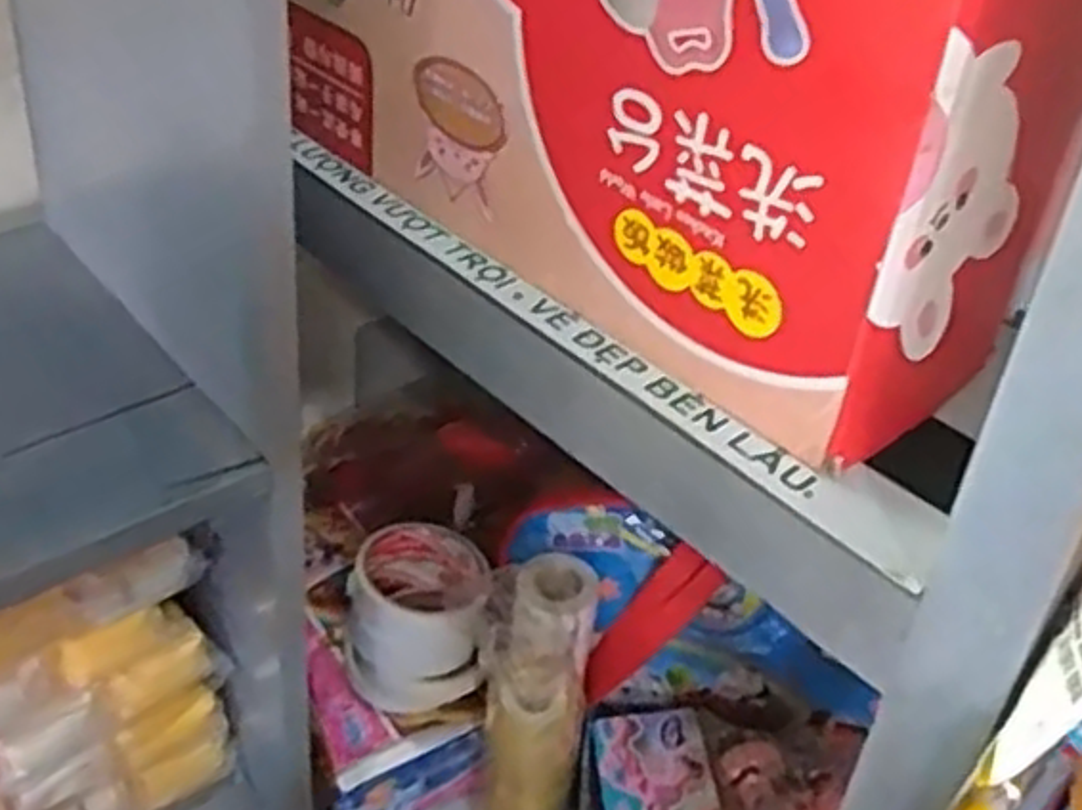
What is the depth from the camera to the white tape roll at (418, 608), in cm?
73.5
